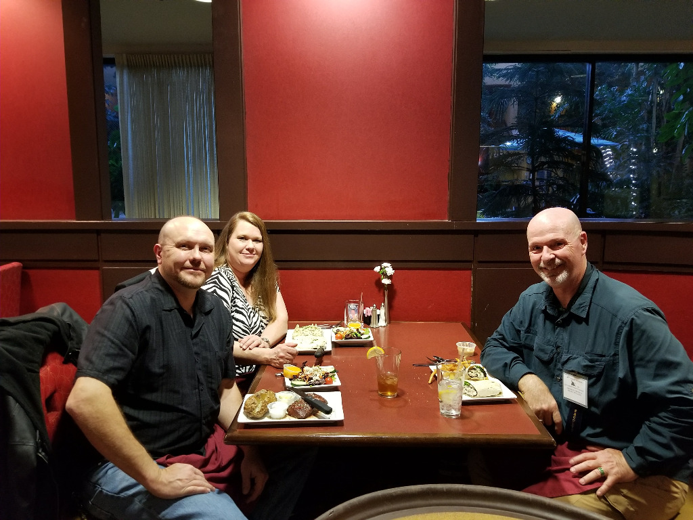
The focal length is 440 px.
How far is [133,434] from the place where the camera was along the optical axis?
142cm

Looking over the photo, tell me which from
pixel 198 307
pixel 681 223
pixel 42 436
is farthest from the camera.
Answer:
pixel 681 223

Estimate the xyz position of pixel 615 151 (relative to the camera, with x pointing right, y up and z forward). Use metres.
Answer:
(3.02, 1.22, 4.98)

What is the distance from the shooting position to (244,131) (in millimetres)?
2799

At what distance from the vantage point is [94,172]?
9.46 ft

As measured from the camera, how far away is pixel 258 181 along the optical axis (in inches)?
112

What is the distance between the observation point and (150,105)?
641cm

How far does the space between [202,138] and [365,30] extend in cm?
451

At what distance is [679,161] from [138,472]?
601cm

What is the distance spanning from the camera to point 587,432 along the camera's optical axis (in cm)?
158

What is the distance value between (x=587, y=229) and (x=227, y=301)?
2228 millimetres

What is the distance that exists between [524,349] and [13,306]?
118 inches

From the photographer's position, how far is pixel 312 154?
2822mm

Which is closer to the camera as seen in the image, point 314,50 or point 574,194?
point 314,50

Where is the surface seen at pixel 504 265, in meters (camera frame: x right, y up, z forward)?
(1.02, -0.03, 2.86)

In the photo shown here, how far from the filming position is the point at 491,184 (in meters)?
5.02

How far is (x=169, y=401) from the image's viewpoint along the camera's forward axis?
149cm

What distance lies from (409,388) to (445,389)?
0.25 metres

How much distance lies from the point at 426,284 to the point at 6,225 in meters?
2.73

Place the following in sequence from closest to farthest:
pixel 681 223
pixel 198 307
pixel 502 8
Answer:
pixel 198 307 → pixel 681 223 → pixel 502 8

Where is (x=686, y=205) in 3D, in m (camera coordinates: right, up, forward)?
(3.88, 0.62, 5.07)

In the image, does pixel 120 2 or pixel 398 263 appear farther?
pixel 120 2

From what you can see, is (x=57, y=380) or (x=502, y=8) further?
(x=502, y=8)
